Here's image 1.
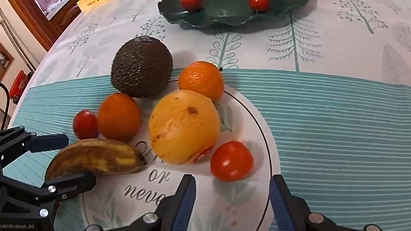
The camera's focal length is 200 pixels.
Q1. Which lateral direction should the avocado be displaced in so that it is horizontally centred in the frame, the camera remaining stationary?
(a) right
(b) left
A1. (a)

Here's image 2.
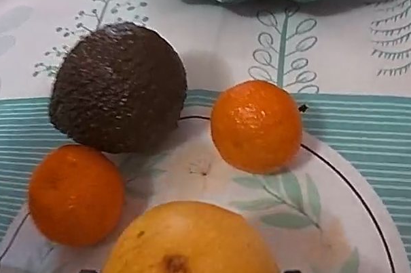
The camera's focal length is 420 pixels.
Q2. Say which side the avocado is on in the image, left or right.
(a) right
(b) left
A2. (b)

